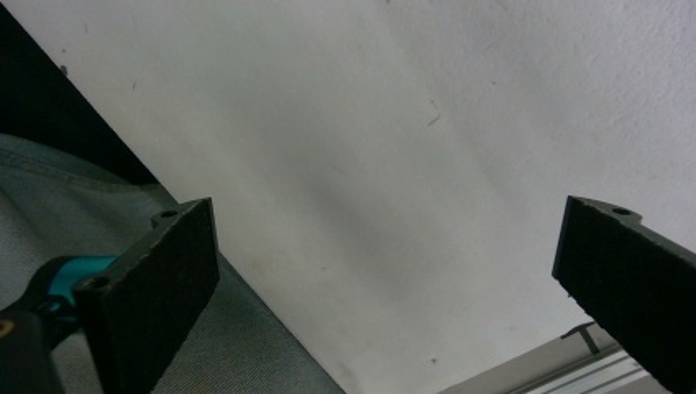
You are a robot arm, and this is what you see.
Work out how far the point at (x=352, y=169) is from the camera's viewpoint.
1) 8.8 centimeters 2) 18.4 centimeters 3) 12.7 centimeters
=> 3
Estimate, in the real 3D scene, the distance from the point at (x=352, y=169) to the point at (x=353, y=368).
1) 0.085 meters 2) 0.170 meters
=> 1
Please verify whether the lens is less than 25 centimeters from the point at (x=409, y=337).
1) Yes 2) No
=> 1
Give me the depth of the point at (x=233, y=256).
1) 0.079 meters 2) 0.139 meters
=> 2
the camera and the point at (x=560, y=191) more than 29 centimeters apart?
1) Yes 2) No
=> 2
